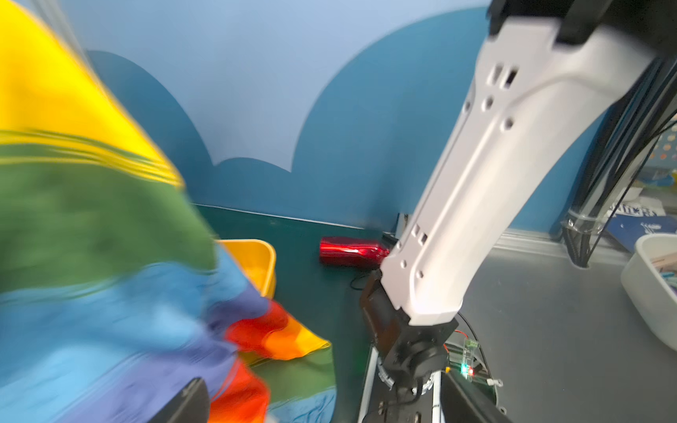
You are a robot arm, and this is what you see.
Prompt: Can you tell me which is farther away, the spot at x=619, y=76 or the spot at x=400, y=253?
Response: spot at x=400, y=253

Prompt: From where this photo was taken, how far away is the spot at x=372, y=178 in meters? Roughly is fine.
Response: 0.54

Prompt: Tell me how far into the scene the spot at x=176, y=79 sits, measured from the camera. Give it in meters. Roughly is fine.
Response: 0.52

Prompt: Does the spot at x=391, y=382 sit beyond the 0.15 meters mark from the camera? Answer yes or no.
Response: Yes.

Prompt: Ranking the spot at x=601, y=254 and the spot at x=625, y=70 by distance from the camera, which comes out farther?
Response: spot at x=601, y=254

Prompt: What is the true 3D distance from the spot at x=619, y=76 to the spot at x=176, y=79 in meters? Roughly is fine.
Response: 0.62

